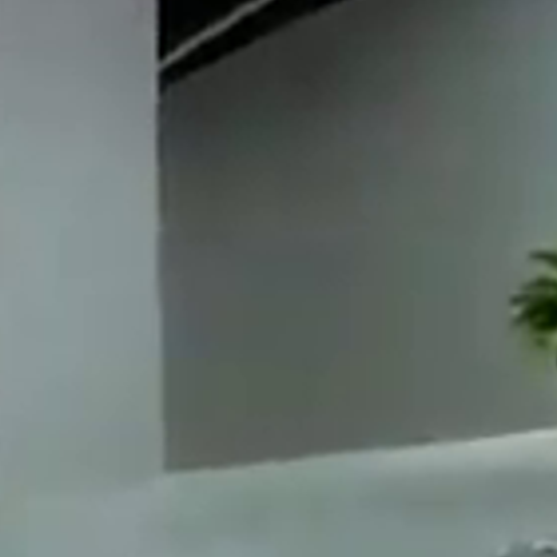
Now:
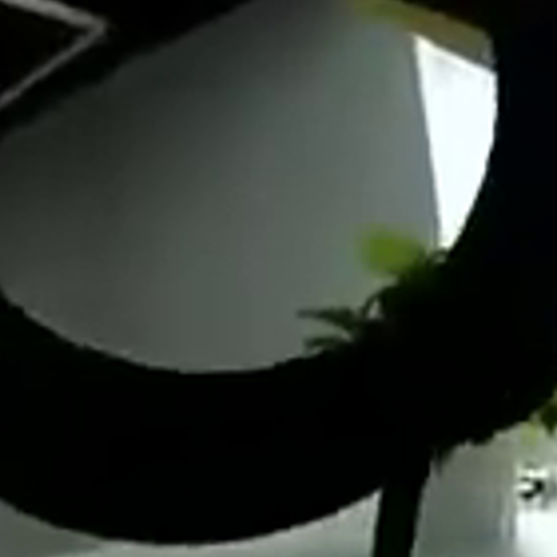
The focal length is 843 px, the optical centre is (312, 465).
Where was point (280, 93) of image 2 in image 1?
[476, 44]
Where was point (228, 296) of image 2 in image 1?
[422, 235]
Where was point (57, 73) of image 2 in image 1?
[252, 16]
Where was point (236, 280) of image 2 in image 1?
[430, 220]
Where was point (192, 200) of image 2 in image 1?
[389, 141]
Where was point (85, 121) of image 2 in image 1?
[282, 59]
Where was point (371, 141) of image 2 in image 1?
out of view
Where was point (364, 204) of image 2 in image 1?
out of view
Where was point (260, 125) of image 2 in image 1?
[457, 73]
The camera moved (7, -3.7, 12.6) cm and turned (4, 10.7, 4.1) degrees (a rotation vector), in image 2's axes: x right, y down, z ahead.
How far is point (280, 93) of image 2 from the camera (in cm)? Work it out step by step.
Same point in image 1: (476, 44)
Lens distortion: too large to triangulate
Estimated depth ≈ 252.7 cm
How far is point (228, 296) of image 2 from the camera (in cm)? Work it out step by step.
Same point in image 1: (422, 235)
Lens distortion: too large to triangulate
Estimated depth ≈ 267.8 cm
